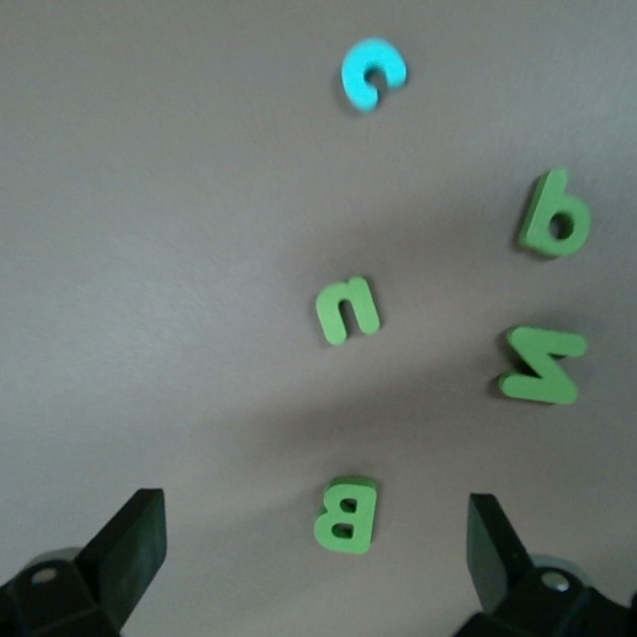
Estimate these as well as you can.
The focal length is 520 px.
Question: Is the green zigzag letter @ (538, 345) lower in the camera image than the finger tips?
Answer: no

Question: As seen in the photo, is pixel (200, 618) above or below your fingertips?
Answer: below

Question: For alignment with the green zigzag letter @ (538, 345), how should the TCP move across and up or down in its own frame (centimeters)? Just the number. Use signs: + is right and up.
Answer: [8.8, 4.9]

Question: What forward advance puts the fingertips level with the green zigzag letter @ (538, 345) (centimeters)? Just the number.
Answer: 5.3

